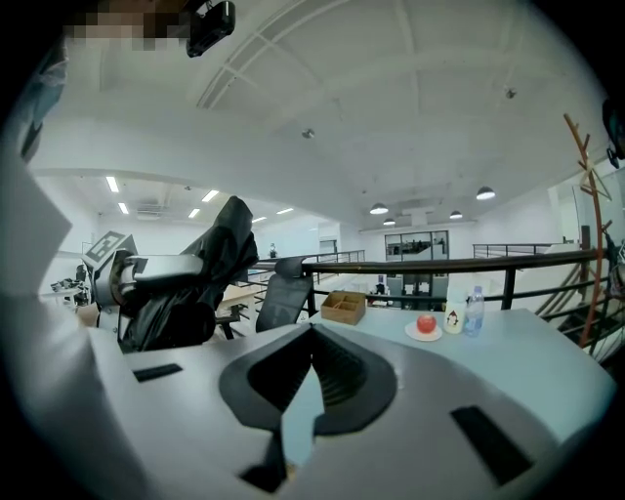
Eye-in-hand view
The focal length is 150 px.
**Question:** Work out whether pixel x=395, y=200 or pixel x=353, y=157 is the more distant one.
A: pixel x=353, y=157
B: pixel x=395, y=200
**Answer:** B

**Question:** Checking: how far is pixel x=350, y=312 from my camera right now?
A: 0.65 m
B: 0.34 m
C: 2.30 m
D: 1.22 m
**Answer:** A

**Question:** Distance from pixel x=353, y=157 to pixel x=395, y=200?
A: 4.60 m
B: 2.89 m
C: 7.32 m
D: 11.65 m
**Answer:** B

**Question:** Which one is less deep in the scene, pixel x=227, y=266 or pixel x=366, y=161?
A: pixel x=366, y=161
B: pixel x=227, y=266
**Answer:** B

